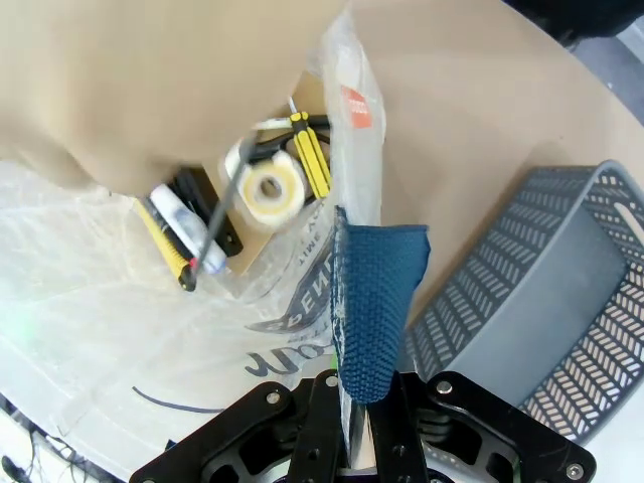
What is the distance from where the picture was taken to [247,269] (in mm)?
376

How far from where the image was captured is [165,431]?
458mm

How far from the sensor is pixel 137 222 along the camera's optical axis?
38.0 cm

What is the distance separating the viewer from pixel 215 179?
34.5 centimetres

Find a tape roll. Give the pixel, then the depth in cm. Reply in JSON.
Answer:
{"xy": [269, 187], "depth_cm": 34.8}

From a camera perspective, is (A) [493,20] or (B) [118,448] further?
(B) [118,448]

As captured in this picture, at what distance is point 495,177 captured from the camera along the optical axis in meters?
0.344

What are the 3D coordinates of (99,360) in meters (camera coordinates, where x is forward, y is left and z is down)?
(0.433, 0.319, 0.160)

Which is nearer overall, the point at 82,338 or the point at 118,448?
the point at 82,338

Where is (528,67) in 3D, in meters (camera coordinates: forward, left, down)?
(0.310, -0.219, -0.192)

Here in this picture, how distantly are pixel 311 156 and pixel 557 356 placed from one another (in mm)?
390

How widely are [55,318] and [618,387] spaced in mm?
715

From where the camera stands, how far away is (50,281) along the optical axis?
40.5 cm

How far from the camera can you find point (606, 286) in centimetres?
35.4

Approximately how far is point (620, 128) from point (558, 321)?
0.251m

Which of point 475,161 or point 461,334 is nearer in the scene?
point 461,334

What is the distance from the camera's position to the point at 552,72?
30.8cm

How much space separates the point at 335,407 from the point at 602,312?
1.438 ft

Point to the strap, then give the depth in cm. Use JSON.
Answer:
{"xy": [372, 303], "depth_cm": 8.3}
